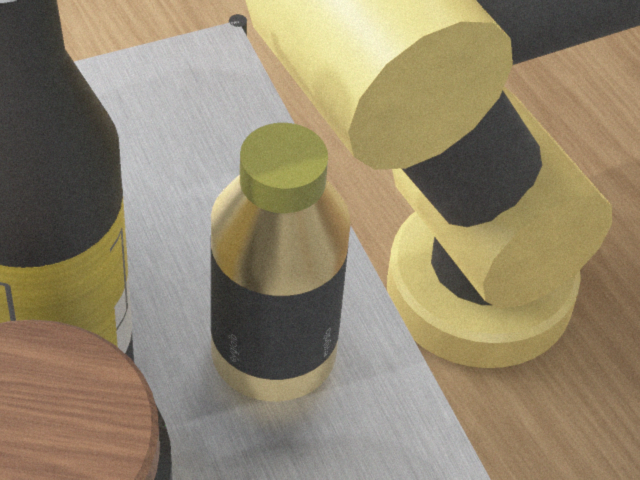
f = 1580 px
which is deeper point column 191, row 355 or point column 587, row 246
Point column 587, row 246.
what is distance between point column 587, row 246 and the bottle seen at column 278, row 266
42.8cm.
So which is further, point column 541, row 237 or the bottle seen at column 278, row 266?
Point column 541, row 237.
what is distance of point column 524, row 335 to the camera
96.2cm.
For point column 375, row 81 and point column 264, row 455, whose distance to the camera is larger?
Point column 375, row 81.
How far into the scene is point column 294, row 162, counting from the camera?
53.4cm.
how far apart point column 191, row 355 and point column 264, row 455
5.3cm.
